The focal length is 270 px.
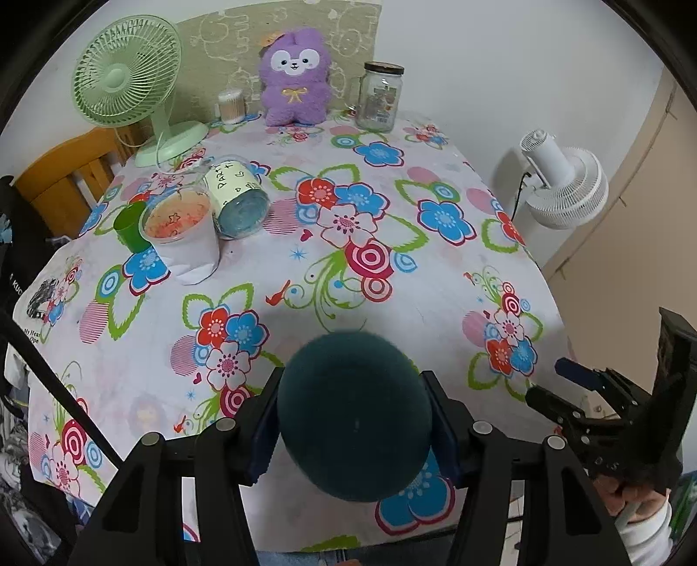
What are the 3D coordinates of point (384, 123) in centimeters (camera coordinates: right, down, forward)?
(6.3, -33.7, 41.6)

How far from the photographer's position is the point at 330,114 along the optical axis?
471 millimetres

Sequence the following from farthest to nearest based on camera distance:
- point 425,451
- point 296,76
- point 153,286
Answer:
1. point 296,76
2. point 153,286
3. point 425,451

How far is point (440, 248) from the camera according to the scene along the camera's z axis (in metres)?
0.29

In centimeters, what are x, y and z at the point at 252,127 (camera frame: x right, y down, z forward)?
(-19.8, -35.4, 42.5)

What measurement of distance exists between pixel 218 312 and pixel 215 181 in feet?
0.44

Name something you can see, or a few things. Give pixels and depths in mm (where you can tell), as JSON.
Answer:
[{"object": "small green cup", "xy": [130, 226], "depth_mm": 217}, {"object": "label", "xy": [237, 198], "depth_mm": 222}, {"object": "purple plush", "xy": [295, 75]}, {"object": "glass jar", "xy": [378, 97]}, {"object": "dark teal cup", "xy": [353, 418], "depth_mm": 74}, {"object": "green fan", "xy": [126, 74]}]

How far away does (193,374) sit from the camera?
0.19 m

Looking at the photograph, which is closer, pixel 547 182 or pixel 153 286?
pixel 153 286

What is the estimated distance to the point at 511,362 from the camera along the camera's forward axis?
0.738ft

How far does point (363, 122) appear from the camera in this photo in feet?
1.38

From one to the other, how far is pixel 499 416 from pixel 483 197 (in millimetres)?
323

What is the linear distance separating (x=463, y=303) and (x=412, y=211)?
0.445ft

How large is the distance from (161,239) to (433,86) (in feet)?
2.11

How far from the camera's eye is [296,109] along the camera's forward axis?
0.40 meters

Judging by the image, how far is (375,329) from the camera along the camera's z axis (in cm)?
23.1

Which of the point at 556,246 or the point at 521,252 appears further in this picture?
the point at 556,246

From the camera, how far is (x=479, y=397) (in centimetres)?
20.6
